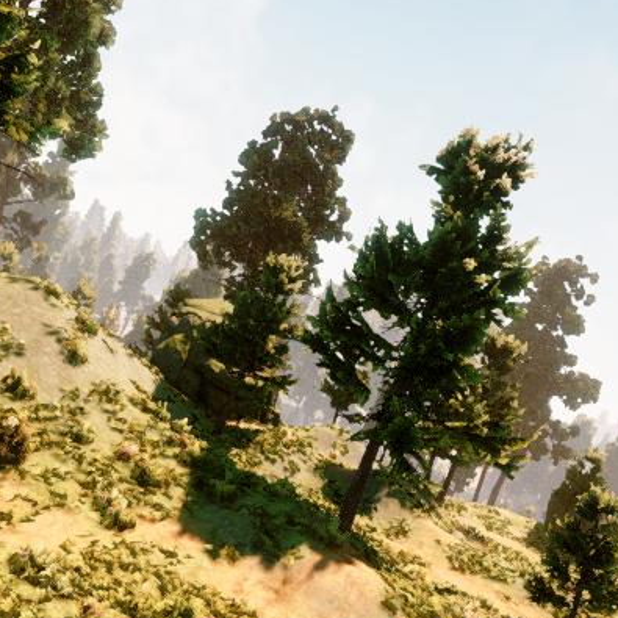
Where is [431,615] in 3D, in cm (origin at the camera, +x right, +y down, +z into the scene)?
(205, 518, 798)

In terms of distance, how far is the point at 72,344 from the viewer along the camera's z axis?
11599 millimetres

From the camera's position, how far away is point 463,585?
12.6m

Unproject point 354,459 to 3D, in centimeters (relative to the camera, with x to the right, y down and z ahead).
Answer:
(215, 733, 2356)

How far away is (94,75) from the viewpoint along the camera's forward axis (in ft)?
111

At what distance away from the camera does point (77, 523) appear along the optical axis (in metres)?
7.45

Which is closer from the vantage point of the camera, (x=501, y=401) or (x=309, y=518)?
(x=309, y=518)

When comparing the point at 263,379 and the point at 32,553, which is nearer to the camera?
the point at 32,553

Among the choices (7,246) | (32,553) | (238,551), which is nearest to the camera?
(32,553)

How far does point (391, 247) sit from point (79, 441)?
8.37m

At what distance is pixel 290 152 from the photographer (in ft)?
130

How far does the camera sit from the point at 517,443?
12.3m

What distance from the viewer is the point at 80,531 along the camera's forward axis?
7.30 meters

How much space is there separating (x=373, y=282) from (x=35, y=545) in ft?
29.2

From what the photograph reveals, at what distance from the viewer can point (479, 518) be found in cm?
3195

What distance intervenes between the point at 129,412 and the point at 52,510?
377 cm

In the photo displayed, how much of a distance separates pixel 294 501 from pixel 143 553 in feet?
11.9

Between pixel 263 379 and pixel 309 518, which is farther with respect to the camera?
pixel 263 379

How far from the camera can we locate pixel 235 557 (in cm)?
815

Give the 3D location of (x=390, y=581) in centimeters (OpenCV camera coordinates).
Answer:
(142, 480, 836)

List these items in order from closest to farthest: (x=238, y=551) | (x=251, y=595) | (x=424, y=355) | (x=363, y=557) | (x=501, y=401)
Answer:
(x=251, y=595), (x=238, y=551), (x=363, y=557), (x=424, y=355), (x=501, y=401)

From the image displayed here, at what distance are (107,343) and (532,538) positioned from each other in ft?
98.3

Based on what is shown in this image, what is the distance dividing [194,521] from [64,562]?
2.83m
